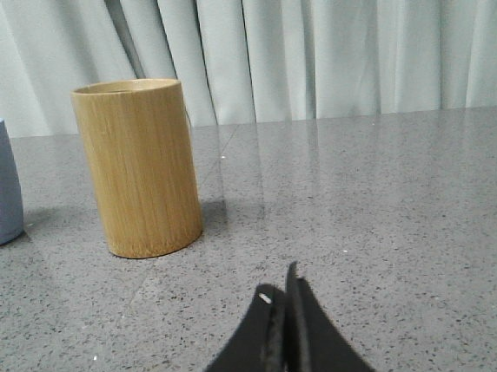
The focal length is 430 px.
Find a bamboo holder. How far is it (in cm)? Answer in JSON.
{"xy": [132, 123], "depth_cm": 30.3}
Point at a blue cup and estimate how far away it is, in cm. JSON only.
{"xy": [14, 220], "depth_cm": 39.0}
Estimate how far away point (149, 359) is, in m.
0.239
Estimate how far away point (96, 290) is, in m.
0.307
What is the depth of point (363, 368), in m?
0.073
